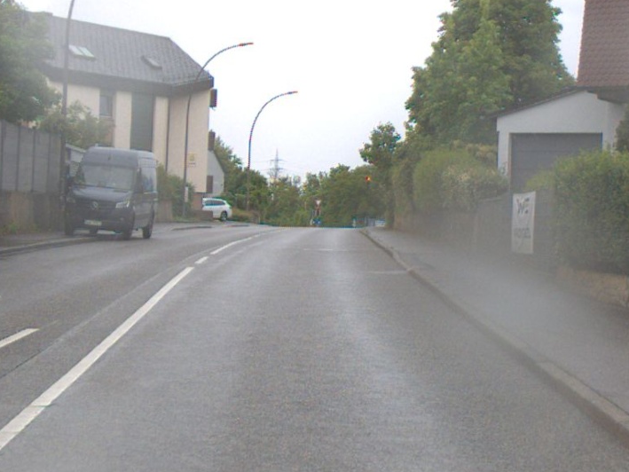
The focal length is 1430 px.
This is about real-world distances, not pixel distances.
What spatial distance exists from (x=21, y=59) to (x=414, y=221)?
19604mm

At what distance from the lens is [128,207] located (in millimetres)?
42275

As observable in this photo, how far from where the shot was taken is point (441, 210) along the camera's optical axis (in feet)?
136

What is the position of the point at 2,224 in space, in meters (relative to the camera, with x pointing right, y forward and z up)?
(-8.29, 38.33, 0.29)

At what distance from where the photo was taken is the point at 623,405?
377 inches

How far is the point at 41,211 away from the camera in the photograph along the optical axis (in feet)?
141

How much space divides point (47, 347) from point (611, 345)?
539cm

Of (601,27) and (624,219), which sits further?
(601,27)

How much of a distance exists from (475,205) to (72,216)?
14.2 metres

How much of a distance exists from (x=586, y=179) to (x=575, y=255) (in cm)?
111

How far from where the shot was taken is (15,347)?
540 inches

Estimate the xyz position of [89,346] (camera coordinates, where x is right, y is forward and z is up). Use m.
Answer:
(-2.20, 14.14, -1.03)

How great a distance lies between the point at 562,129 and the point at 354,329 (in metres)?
23.9

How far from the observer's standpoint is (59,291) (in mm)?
20775

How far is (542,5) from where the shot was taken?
67.2m

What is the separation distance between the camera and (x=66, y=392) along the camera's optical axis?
35.3ft

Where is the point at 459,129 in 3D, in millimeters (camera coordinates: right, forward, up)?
(4850, 47649, 3364)

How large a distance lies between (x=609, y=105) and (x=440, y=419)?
29.4 m

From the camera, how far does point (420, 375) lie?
12.0 m
